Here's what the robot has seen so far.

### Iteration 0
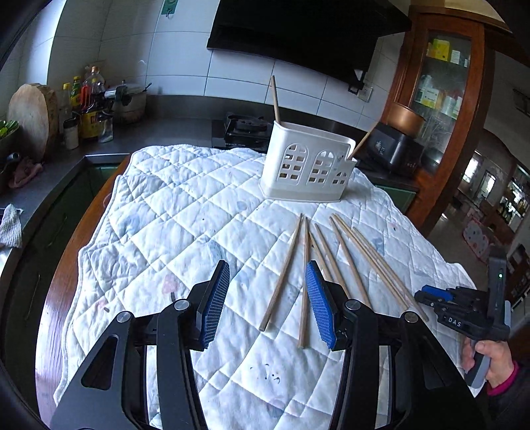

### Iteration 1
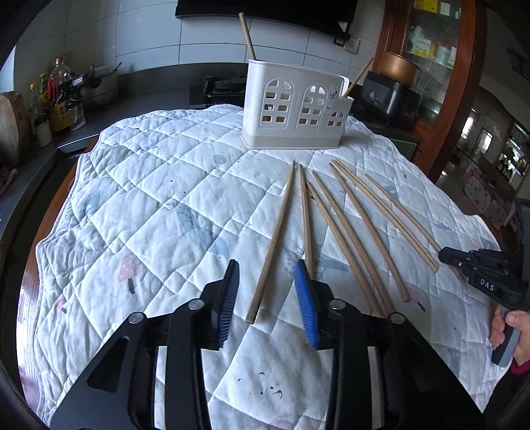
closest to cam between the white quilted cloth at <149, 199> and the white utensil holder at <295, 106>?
Of the two, the white quilted cloth at <149, 199> and the white utensil holder at <295, 106>, the one nearest the camera is the white quilted cloth.

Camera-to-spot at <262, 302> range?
From where the picture was taken, the spot at <262, 302> is about 5.8 inches away.

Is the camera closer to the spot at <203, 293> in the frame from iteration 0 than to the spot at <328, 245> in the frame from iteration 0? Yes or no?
yes

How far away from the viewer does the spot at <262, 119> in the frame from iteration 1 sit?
The camera sees the spot at <262, 119> in the frame from iteration 1 at a depth of 11.5 inches.

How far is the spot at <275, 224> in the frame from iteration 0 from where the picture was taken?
Relative to the camera, the spot at <275, 224> in the frame from iteration 0 sits at a depth of 13.4 inches.

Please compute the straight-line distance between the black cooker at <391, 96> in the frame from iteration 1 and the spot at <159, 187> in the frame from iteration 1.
The direct distance between the black cooker at <391, 96> in the frame from iteration 1 and the spot at <159, 187> in the frame from iteration 1 works out to 40.7 inches.

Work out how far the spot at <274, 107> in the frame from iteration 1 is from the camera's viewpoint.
The spot at <274, 107> in the frame from iteration 1 is at a depth of 11.0 inches.

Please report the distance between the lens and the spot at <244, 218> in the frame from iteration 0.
The distance from the camera to the spot at <244, 218> in the frame from iteration 0 is 13.4 inches.

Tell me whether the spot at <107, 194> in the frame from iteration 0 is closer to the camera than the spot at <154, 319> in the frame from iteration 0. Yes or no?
no

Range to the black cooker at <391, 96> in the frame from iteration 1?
The black cooker at <391, 96> in the frame from iteration 1 sits 28.7 inches from the camera.

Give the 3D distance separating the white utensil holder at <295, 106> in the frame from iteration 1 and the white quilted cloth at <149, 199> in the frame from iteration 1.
The distance from the white utensil holder at <295, 106> in the frame from iteration 1 to the white quilted cloth at <149, 199> in the frame from iteration 1 is 9.7 inches.

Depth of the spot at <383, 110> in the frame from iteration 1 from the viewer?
In camera coordinates, the spot at <383, 110> in the frame from iteration 1 has a depth of 31.4 inches.

